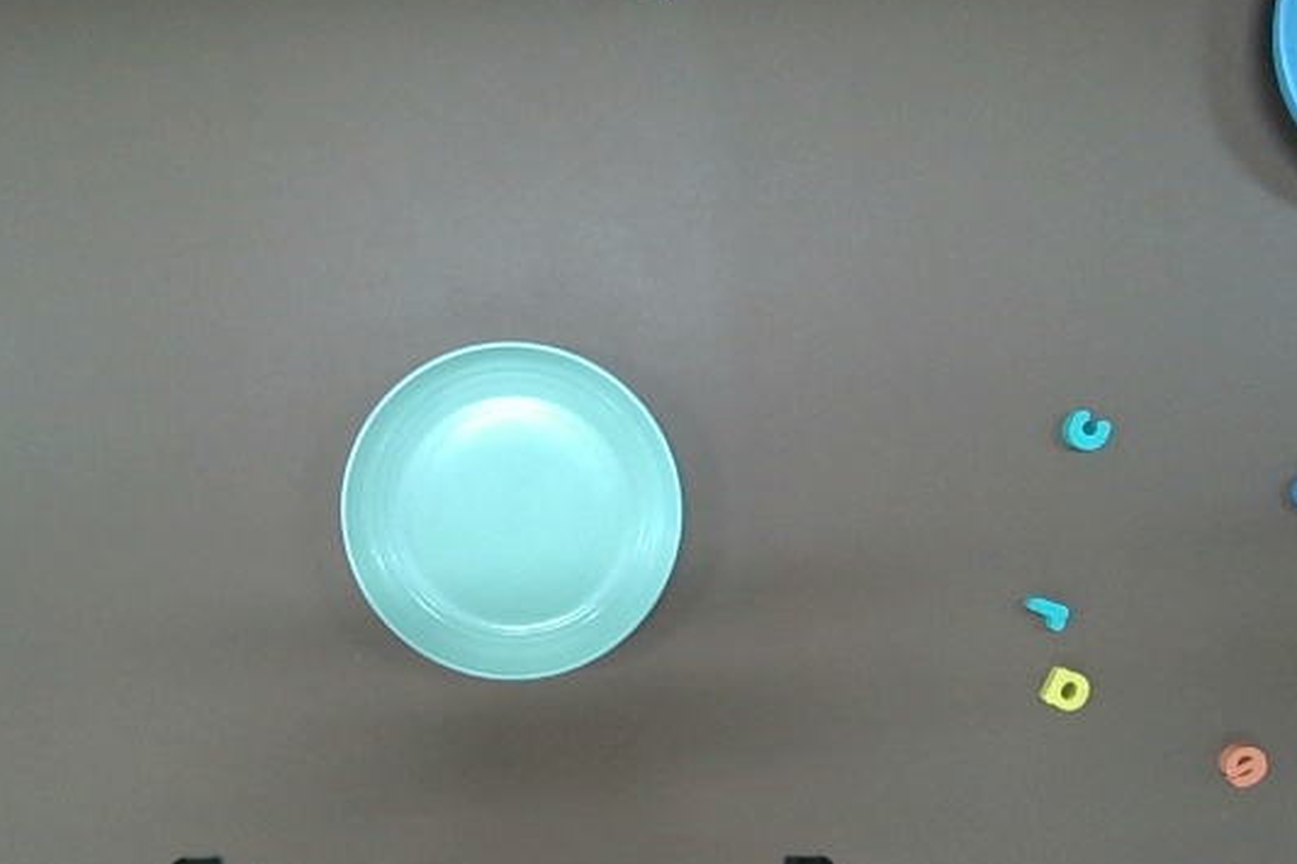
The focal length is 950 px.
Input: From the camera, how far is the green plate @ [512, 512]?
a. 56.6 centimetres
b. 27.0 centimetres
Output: a
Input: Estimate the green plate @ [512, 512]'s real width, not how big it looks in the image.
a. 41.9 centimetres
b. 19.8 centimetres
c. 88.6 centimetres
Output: b
